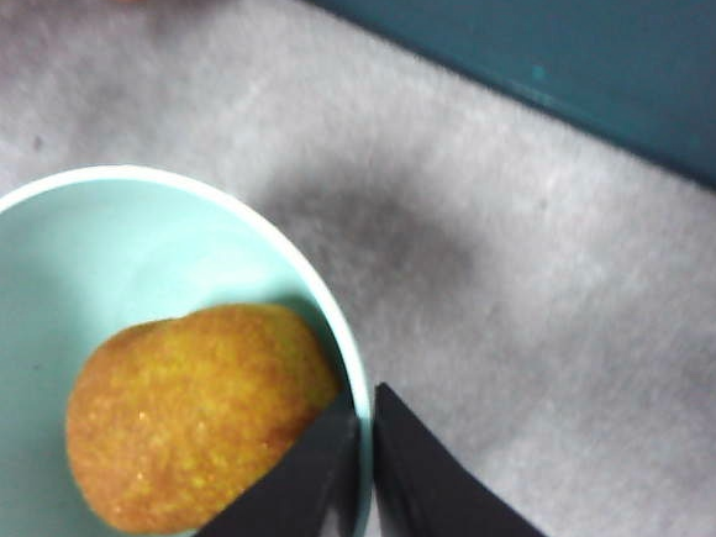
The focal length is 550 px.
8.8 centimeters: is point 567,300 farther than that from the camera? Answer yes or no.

yes

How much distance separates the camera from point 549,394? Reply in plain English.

Approximately 16.5 centimeters.

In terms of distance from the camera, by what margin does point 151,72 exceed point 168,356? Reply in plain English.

8.4 centimeters behind.

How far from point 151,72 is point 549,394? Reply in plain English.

18.6 centimeters

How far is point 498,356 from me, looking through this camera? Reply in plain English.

17.0 centimeters from the camera.

